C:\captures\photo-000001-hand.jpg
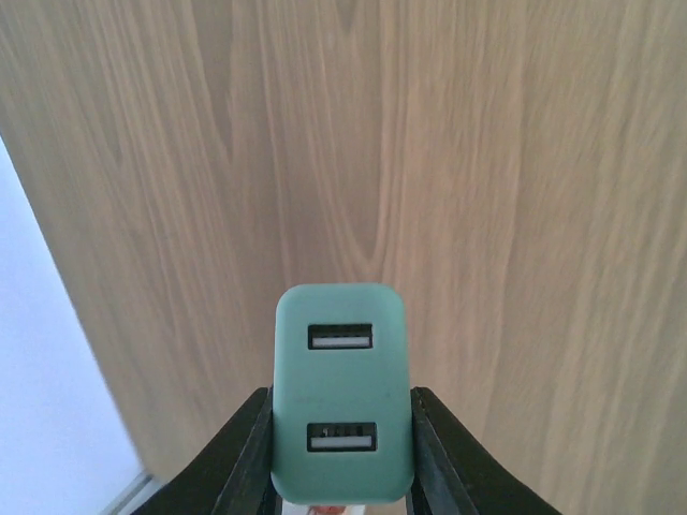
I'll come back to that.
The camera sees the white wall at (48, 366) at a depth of 37 cm.
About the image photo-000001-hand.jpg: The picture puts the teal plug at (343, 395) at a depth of 8 cm.
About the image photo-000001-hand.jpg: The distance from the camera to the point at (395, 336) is 9 cm.
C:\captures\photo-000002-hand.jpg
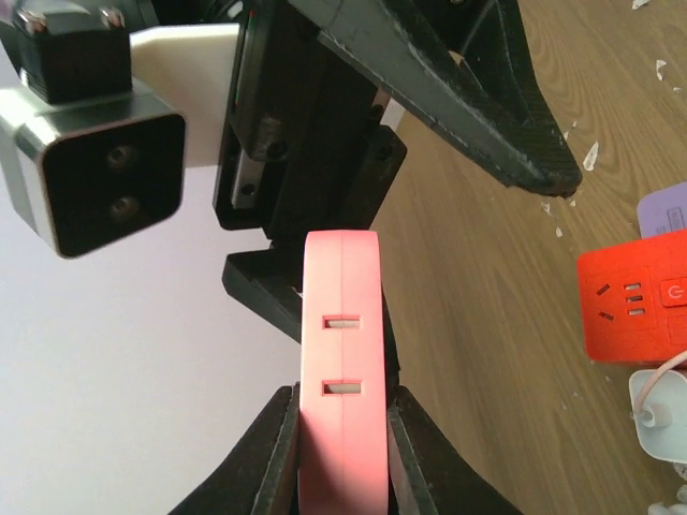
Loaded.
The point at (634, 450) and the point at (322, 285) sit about 30 cm from each other.
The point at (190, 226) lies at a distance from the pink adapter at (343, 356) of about 70 cm.
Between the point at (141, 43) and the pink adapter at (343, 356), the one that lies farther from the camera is the point at (141, 43).
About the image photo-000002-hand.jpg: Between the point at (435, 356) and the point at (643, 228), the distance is 25 cm.
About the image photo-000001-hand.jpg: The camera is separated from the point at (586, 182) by 15 cm.
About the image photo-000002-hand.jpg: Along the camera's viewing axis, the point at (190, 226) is 73 cm out.
